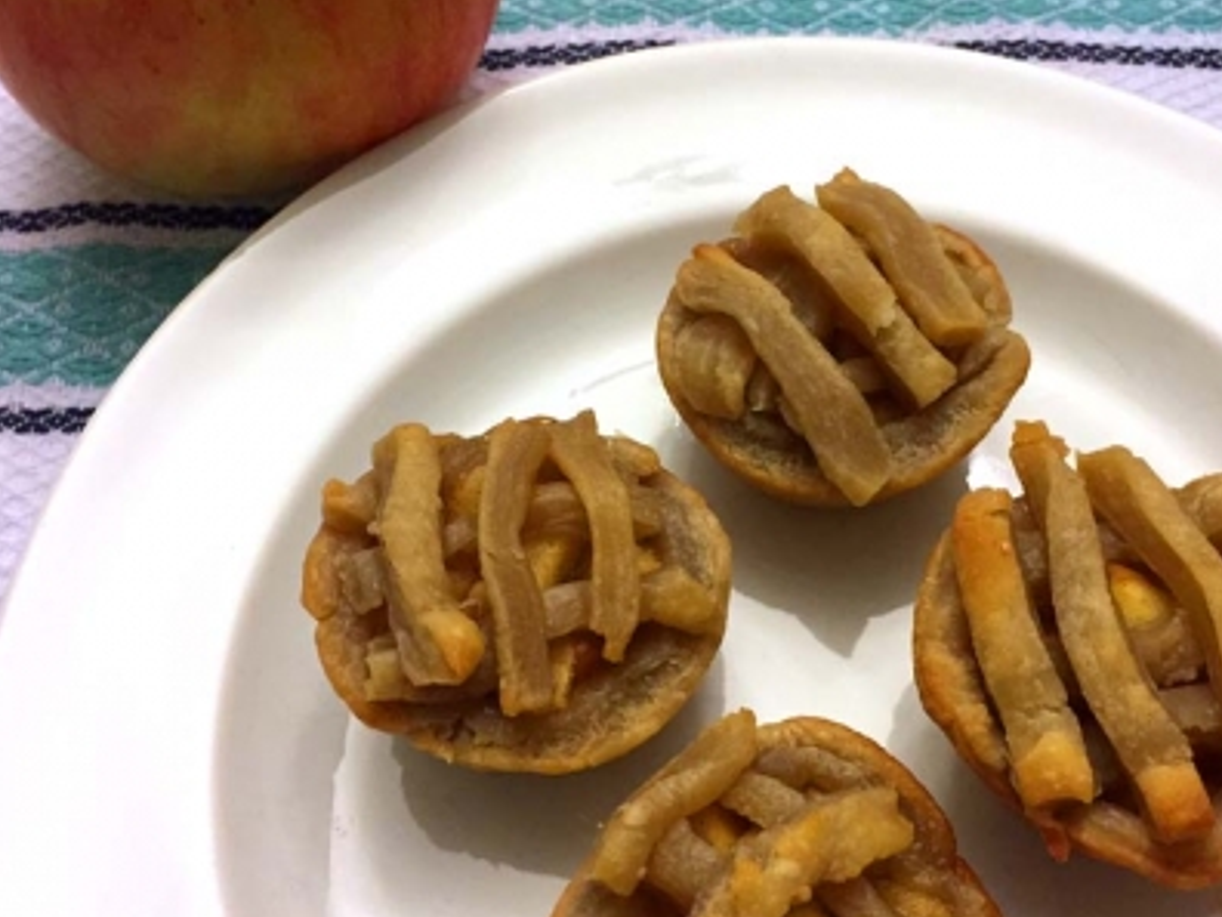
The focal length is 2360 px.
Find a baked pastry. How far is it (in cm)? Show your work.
Pixel: (516, 594)
Endpoints: (303, 585), (726, 600)
Size in pixels = √((726 − 303)² + (600 − 585)²) = 423 px
Real size ≈ 5.7 cm
Distance from the camera = focal length × real size / size in pixels = 2360 × 5.7 / 423 = 31.8 cm
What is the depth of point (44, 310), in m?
0.387
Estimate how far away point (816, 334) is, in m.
0.343
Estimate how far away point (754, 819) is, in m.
0.304
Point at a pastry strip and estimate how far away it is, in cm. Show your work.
Pixel: (1106, 643)
Endpoints: (1019, 424), (1183, 838)
Size in pixels = √((1183 − 1019)² + (838 − 424)²) = 445 px
Real size ≈ 5.7 cm
Distance from the camera = focal length × real size / size in pixels = 2360 × 5.7 / 445 = 30.2 cm
